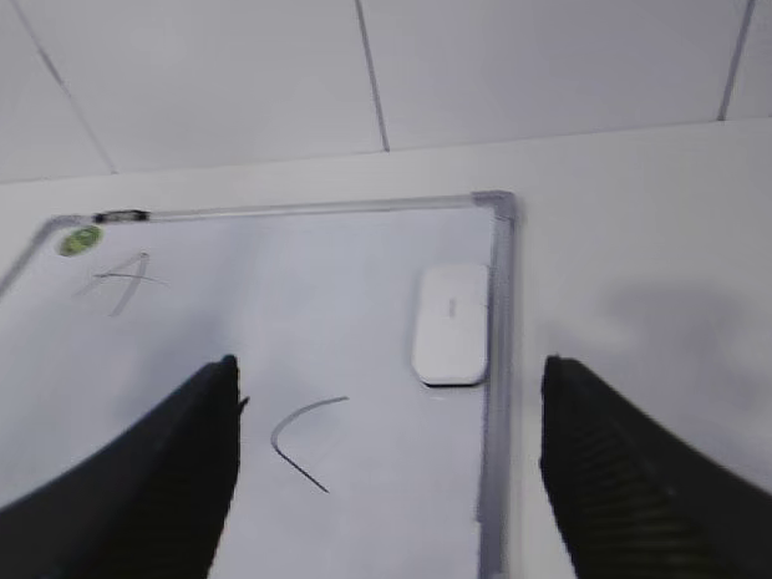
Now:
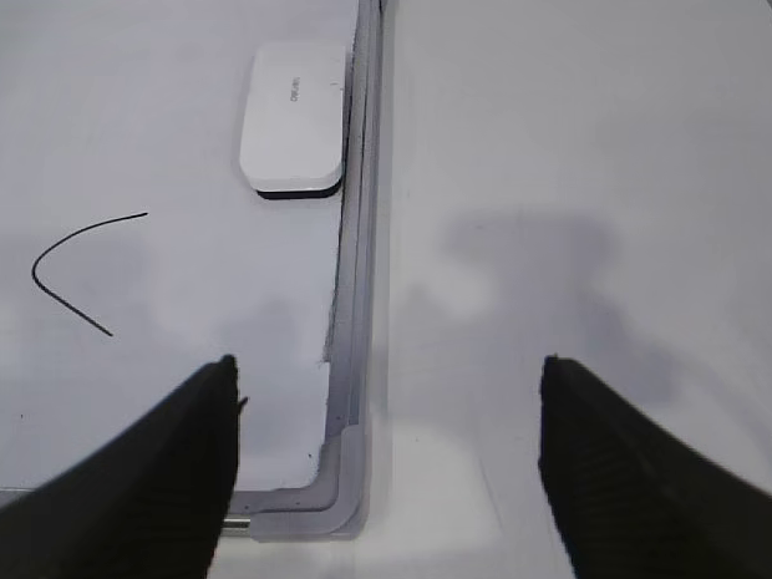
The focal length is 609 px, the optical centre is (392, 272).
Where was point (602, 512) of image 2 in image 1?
on the gripper
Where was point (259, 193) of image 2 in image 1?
[426, 384]
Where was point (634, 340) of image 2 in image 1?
hidden
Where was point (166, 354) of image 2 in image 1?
[365, 507]
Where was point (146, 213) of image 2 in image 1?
[347, 397]
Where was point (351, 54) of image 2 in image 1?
[489, 267]
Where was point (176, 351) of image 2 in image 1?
[371, 506]
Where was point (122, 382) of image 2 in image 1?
[337, 527]
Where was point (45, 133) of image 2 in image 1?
[277, 332]
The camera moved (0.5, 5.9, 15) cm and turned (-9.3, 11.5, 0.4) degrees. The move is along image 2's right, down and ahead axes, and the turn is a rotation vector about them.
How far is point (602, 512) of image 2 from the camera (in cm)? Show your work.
Match in image 1: it moves with the camera, so can't triangulate
Depth ≈ 9.1 cm
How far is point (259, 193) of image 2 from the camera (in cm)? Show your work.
Match in image 1: (426, 384)
Lens distortion: small
Without the rotation = (426, 384) rotated by (9.3, -11.5, -0.4) degrees = (304, 284)
Shift in y = 284 − 193 = 91 px
Pixels from centre = 284 − 272 = 12 px
Depth = (focal length × move down − pixels from centre × move ahead) ÷ shift = (609 × 5.9 − 12 × 15) ÷ 91 = (3593.1 − 180) ÷ 91 = 3413.1 ÷ 91 = 37.5 cm
